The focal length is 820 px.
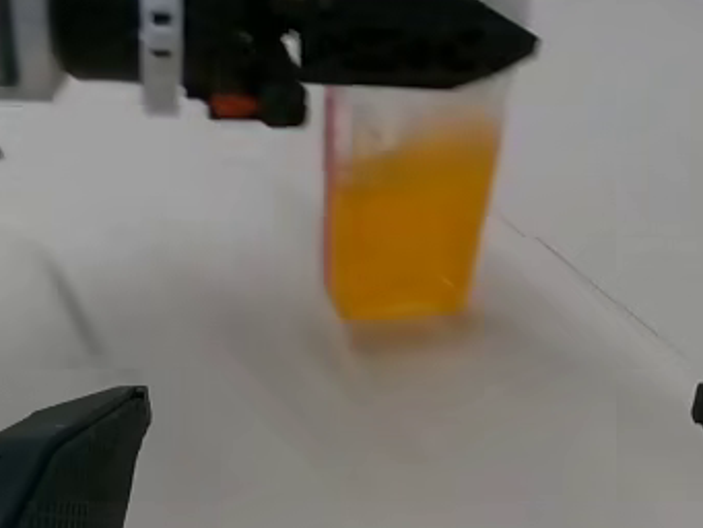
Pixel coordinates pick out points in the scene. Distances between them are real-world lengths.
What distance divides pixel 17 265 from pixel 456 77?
21.1cm

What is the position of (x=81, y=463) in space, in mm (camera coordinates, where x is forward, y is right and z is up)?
(79, -27, -20)

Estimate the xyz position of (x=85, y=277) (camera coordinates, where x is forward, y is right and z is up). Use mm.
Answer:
(343, -112, -6)

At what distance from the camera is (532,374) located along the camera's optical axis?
12.03 inches

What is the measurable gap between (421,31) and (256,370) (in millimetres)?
137

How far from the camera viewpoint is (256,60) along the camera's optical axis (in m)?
0.230

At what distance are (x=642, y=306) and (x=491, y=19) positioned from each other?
0.162 m

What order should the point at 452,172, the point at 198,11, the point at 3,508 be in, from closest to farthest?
the point at 3,508, the point at 198,11, the point at 452,172

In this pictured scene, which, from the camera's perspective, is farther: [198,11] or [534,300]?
[534,300]

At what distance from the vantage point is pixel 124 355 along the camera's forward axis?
304mm

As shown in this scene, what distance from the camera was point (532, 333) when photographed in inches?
12.82

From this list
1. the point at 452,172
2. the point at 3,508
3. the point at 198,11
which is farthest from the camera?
the point at 452,172

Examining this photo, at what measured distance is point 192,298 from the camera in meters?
0.334

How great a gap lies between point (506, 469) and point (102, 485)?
0.203 m

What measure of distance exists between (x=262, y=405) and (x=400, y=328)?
0.222 feet

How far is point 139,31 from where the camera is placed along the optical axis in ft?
0.737

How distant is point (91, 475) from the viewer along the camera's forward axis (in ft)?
0.268

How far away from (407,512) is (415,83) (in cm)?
13.0

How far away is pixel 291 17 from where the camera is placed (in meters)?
0.223

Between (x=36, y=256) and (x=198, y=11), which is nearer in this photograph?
(x=198, y=11)

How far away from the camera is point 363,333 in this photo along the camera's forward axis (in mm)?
321

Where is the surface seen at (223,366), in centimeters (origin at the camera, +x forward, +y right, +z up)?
(30.2, -4.7, -3.8)

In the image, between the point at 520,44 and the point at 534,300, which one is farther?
the point at 534,300
